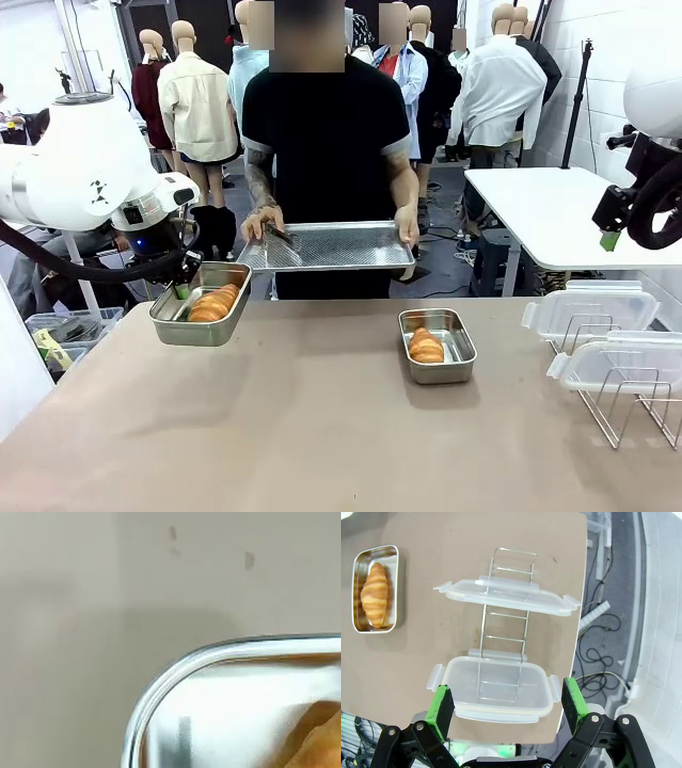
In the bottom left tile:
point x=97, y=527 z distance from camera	33.6 cm.
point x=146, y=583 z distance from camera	34.0 cm.
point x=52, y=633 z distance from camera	33.5 cm.
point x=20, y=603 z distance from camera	33.3 cm.
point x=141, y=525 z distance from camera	33.9 cm.
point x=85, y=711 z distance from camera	33.9 cm.
